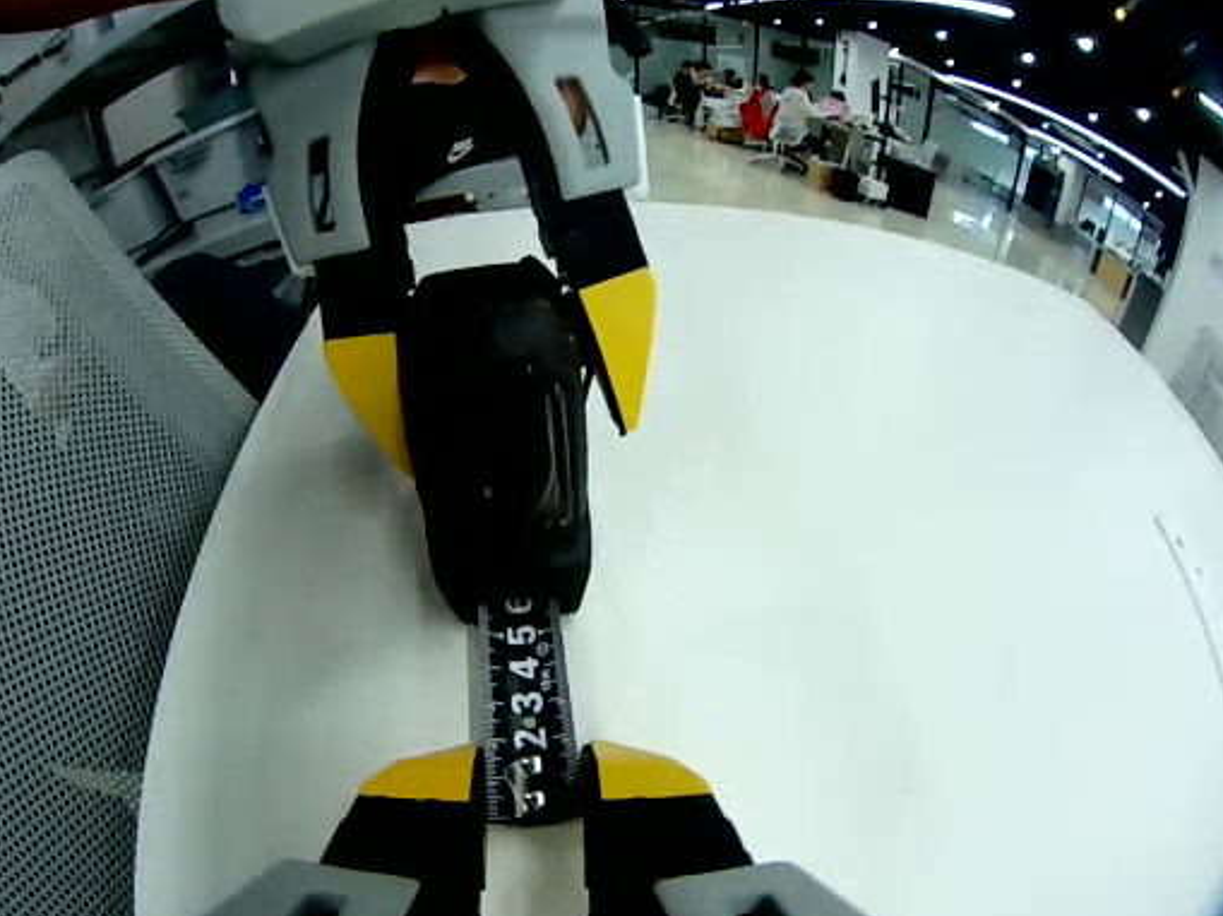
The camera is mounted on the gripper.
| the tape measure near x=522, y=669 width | 0.022 metres |
